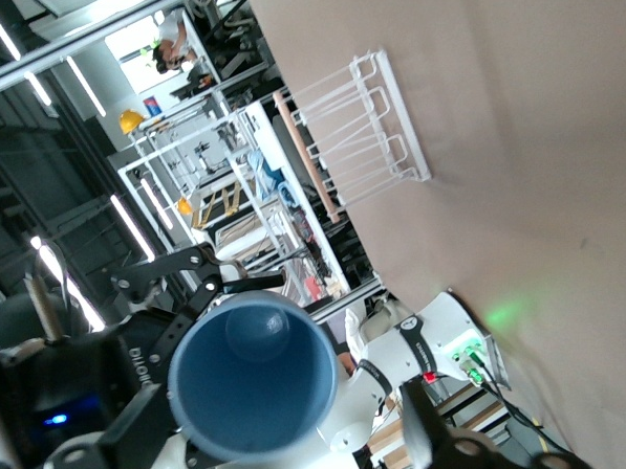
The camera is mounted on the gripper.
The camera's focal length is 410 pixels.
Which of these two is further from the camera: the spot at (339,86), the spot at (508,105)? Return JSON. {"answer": "spot at (339,86)"}
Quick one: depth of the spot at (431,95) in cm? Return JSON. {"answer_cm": 59.5}
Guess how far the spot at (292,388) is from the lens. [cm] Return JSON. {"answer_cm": 20.2}
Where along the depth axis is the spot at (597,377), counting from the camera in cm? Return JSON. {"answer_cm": 55.8}
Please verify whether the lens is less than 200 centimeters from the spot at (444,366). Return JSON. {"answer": true}
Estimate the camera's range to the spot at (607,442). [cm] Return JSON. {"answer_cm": 61.9}
